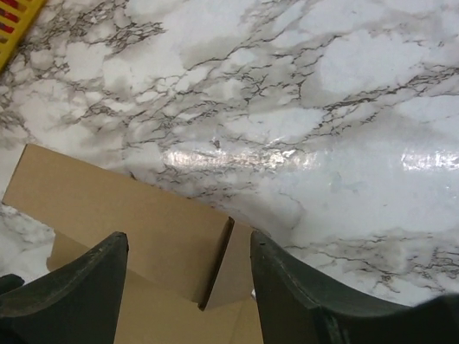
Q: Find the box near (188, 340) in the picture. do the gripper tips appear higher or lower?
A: higher
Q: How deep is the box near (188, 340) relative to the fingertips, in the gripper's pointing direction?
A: about 0.013 metres
